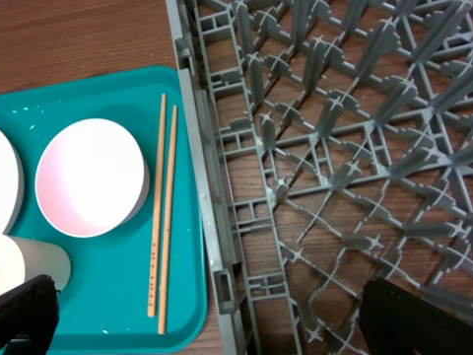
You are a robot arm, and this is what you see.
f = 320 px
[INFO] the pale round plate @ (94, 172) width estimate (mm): 117
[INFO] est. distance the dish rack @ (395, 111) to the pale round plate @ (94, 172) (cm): 30.5
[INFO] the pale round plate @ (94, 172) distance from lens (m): 0.359
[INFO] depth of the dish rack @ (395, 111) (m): 0.269
